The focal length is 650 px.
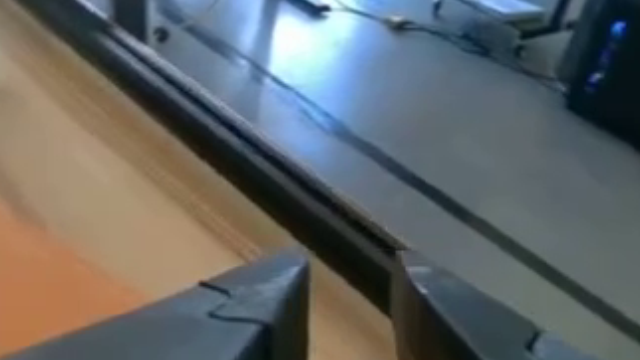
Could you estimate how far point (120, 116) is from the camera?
0.336 metres

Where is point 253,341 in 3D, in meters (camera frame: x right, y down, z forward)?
(-0.007, 0.018, 0.071)

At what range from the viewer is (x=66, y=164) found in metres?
0.292

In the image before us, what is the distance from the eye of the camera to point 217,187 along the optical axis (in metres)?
0.300

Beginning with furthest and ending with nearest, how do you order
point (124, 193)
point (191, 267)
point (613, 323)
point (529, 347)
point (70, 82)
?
1. point (613, 323)
2. point (70, 82)
3. point (124, 193)
4. point (191, 267)
5. point (529, 347)

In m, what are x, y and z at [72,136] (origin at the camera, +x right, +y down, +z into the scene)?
(-0.122, -0.022, 0.311)

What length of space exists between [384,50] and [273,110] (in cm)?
76.8

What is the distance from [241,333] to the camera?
73mm

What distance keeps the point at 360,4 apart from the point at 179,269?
2.926 meters

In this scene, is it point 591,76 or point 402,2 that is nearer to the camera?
point 591,76

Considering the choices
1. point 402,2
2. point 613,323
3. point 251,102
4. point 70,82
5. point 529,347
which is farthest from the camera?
point 402,2

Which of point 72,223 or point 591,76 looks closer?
point 72,223

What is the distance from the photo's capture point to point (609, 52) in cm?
245.1

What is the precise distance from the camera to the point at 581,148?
2295 millimetres

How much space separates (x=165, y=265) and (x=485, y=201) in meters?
1.722

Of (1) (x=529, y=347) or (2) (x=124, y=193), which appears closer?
(1) (x=529, y=347)

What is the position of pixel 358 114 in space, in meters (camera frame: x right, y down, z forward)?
(0.126, -0.221, 2.170)

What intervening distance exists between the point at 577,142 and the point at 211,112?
222.2 centimetres

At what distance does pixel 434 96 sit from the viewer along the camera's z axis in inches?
94.75

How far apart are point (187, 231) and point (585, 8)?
8.880 feet

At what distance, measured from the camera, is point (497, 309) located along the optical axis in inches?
3.26

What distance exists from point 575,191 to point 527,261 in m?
0.463

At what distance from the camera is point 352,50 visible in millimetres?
2588
